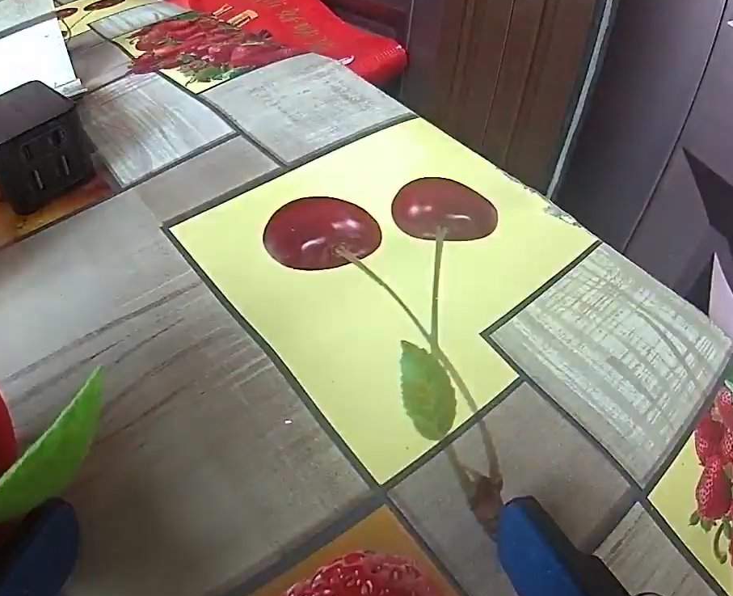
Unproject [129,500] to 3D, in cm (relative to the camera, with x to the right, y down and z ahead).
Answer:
(-5.5, 4.7, 10.1)

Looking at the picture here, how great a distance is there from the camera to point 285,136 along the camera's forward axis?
20.8 cm

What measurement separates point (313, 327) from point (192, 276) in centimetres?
4.4

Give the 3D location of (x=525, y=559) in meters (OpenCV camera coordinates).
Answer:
(0.035, 0.052, 0.090)

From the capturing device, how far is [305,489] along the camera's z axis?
109 millimetres

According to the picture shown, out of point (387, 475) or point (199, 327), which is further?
point (199, 327)

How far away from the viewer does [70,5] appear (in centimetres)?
37.1

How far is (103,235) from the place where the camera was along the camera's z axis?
0.538 ft

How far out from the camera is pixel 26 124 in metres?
0.155

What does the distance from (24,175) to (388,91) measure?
0.464 meters

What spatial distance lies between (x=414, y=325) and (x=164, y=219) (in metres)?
0.098

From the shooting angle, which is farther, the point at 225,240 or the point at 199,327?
the point at 225,240

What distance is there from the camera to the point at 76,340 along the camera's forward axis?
0.430ft

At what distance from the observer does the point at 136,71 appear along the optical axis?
26.0 centimetres

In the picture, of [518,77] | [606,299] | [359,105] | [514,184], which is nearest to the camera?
[606,299]

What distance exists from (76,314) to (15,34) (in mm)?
216

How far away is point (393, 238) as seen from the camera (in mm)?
169

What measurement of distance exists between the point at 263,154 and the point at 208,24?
0.186 m

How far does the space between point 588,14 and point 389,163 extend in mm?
174

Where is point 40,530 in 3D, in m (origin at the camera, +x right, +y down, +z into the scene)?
(-0.061, 0.043, 0.072)

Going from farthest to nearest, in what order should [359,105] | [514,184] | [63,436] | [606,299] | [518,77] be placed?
1. [518,77]
2. [359,105]
3. [514,184]
4. [606,299]
5. [63,436]

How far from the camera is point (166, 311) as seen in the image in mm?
142

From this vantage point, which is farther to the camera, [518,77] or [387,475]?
[518,77]
